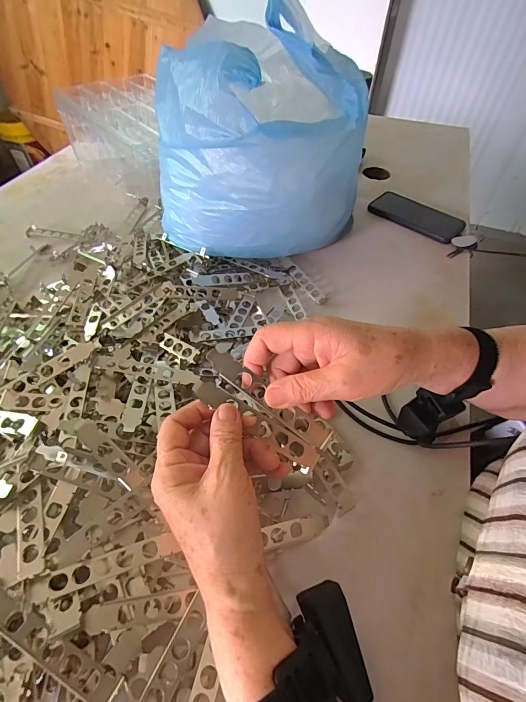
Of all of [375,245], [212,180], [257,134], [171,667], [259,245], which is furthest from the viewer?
[375,245]

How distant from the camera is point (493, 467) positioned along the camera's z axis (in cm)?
34.2

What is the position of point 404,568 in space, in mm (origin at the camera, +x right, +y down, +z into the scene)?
(127, 194, 315)

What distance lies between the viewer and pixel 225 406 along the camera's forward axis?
0.288m

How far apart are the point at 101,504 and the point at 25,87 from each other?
2.214 m

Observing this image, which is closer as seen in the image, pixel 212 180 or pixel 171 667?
pixel 171 667

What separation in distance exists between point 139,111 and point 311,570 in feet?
2.659

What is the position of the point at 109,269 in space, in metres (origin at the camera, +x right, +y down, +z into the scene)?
(-0.213, -0.114, 0.490)

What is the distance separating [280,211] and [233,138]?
0.104 meters

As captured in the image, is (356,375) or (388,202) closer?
(356,375)

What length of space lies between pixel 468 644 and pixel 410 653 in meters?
0.105

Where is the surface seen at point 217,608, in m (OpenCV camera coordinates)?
(-0.028, 0.158, 0.217)

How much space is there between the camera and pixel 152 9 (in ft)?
4.789

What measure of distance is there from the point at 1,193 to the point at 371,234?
0.710 m

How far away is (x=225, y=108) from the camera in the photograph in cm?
37.2

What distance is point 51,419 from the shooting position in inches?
13.46

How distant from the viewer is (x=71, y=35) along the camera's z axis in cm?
155.6

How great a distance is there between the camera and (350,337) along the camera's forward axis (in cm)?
26.5

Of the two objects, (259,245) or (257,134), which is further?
(259,245)

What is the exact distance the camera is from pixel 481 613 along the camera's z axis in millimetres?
205

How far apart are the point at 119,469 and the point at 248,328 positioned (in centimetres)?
23.1

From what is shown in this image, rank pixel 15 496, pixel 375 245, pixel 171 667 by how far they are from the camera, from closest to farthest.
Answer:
pixel 171 667, pixel 15 496, pixel 375 245

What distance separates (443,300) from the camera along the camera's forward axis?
1.709 ft
